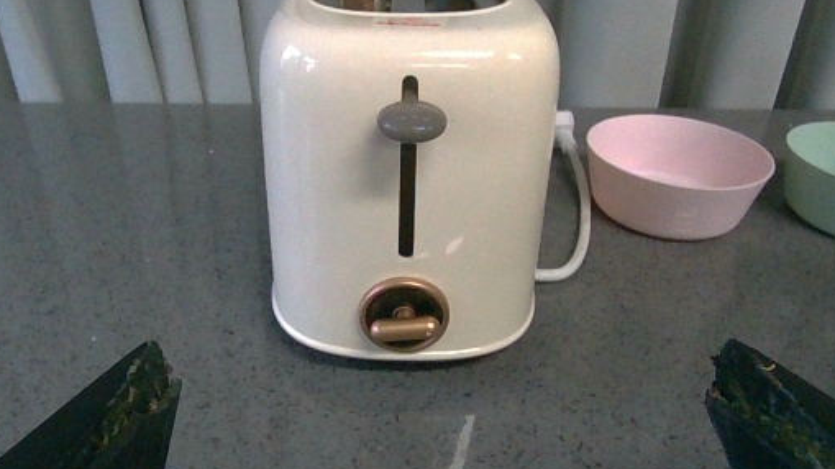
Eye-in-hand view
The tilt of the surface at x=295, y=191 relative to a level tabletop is 88°.
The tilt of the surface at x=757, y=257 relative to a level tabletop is 0°.
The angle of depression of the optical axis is 32°.
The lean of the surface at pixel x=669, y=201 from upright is 13°.
